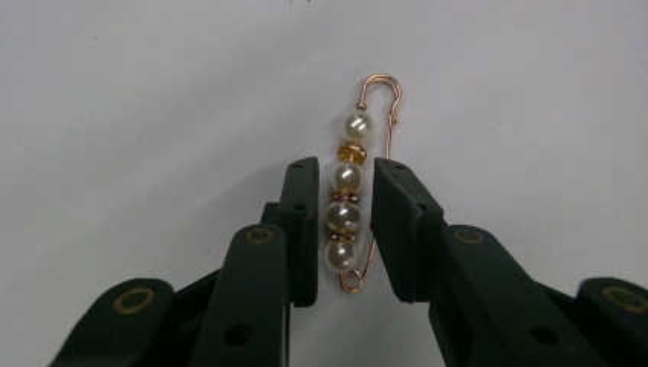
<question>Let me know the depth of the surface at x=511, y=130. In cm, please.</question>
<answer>Maybe 12.1 cm.</answer>
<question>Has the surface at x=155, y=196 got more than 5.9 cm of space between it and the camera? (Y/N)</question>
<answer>Y</answer>
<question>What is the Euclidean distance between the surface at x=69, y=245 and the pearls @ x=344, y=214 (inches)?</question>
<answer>3.8 in or so.</answer>
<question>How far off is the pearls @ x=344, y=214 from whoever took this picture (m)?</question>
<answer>It's roughly 0.111 m from the lens.</answer>
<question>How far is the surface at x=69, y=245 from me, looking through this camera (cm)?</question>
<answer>It's roughly 11.6 cm from the lens.</answer>
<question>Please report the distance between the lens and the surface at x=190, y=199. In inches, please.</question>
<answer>Approximately 4.6 in.</answer>
